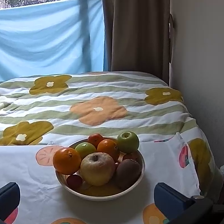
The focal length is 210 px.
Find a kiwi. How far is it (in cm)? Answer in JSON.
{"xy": [128, 170], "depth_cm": 42.7}
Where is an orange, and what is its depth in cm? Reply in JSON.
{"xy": [67, 161], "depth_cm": 43.3}
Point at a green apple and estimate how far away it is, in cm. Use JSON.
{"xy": [128, 142], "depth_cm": 46.5}
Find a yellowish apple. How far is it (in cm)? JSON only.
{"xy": [98, 169], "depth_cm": 41.5}
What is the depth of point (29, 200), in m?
0.434
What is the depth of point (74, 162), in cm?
43.6
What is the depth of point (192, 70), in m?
1.176
